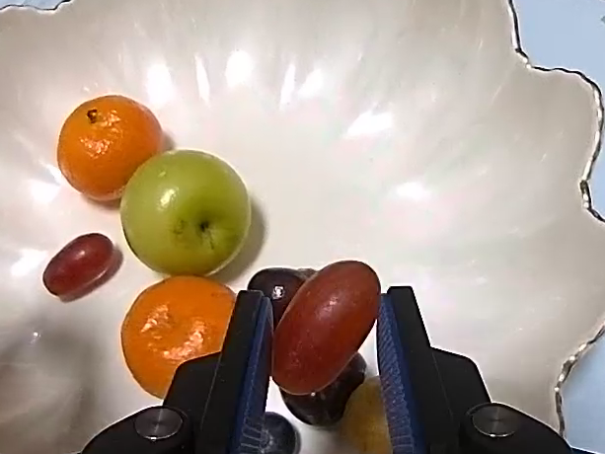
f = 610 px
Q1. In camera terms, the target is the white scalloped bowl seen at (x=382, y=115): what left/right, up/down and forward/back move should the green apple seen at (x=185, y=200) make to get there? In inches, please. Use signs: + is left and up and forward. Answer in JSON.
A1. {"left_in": -3, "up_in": 1, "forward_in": 2}

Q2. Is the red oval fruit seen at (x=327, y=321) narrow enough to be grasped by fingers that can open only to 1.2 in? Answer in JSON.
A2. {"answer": true}

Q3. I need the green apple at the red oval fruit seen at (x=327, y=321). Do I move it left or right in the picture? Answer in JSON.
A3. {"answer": "right"}

